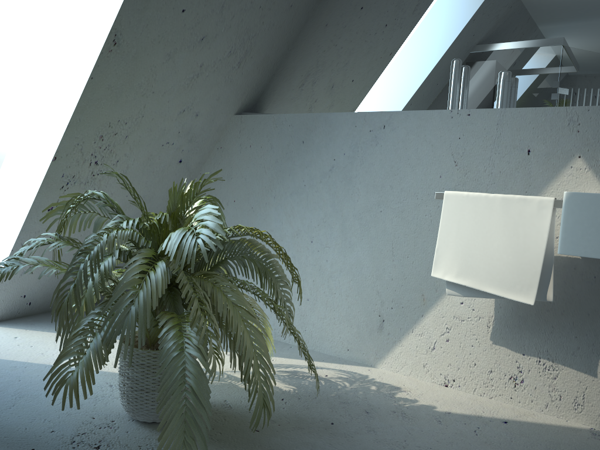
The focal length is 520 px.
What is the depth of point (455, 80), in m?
2.287
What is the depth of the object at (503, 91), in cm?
219.4
